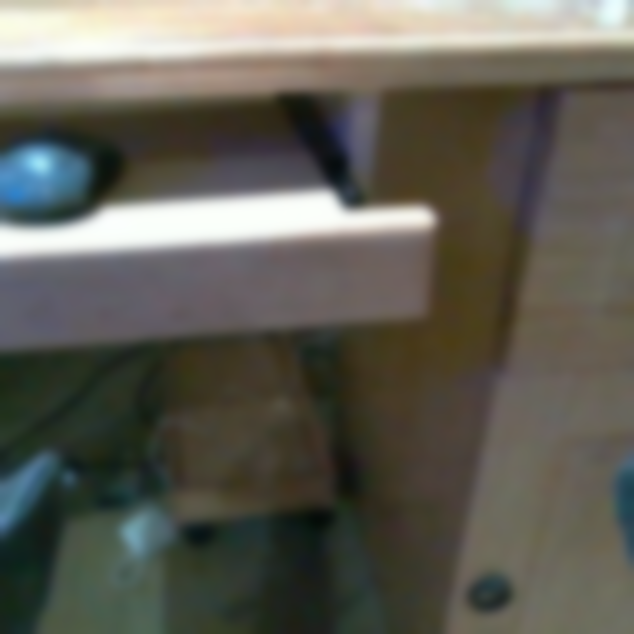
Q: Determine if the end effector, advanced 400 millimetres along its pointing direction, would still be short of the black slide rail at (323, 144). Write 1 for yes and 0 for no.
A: 0
